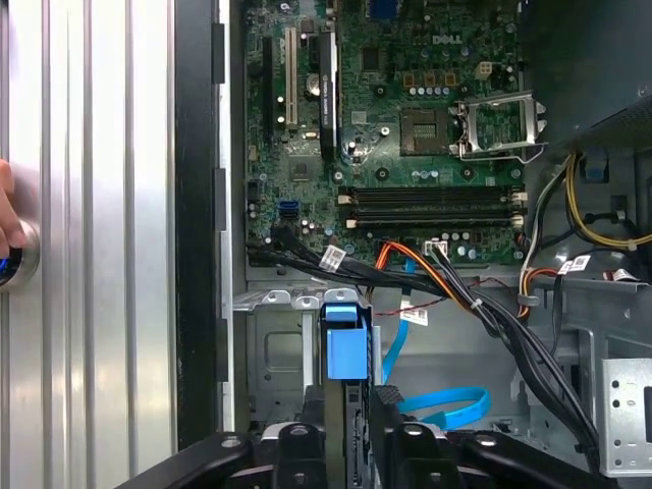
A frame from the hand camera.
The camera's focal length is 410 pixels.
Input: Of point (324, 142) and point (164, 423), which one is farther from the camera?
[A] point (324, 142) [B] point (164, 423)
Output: [B]
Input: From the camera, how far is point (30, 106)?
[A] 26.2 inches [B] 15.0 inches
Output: [B]
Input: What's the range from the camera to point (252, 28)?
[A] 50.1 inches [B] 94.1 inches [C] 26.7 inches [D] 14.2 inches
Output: [D]
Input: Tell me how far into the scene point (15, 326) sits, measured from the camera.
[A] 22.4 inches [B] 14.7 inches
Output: [B]
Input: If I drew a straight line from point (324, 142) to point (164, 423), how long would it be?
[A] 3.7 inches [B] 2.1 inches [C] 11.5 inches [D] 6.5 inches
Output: [C]
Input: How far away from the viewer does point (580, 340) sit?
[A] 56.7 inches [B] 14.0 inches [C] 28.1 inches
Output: [B]
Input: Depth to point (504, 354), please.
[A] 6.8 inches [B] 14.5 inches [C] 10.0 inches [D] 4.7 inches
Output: [B]
